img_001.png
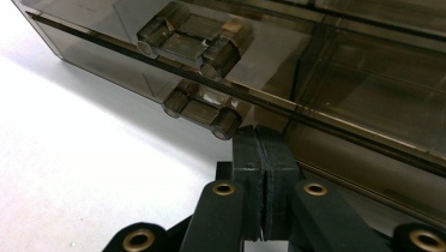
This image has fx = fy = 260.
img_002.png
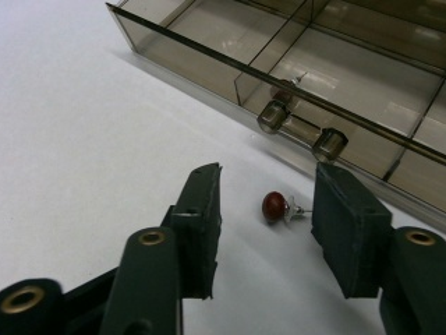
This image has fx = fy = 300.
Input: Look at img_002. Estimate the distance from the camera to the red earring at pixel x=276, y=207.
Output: roughly 110 millimetres
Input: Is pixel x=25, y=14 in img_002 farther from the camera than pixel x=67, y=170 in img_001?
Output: yes
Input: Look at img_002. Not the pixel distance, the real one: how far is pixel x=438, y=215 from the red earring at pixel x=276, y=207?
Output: roughly 60 millimetres
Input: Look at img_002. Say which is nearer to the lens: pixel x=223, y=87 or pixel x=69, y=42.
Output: pixel x=223, y=87
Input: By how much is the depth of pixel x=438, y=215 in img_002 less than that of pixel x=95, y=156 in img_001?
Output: 22 millimetres
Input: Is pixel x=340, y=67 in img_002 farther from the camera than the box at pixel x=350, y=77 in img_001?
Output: yes
